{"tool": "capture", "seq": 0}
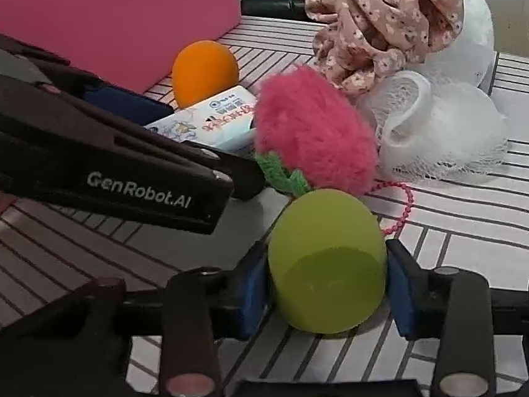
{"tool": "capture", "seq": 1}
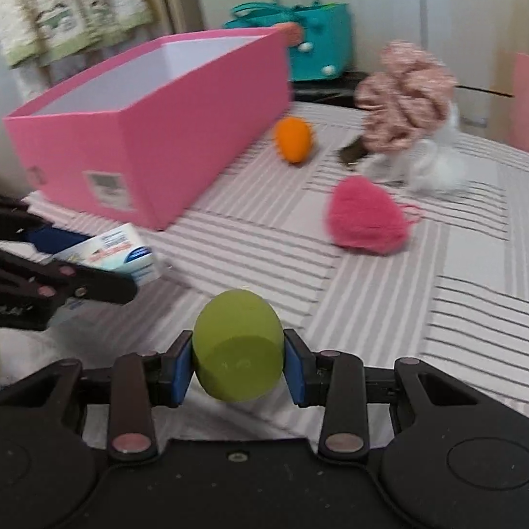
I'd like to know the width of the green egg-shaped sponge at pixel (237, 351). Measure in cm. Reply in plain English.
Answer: Roughly 3.3 centimeters.
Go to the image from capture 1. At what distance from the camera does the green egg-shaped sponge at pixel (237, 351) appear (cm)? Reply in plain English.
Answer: 12.2 centimeters from the camera.
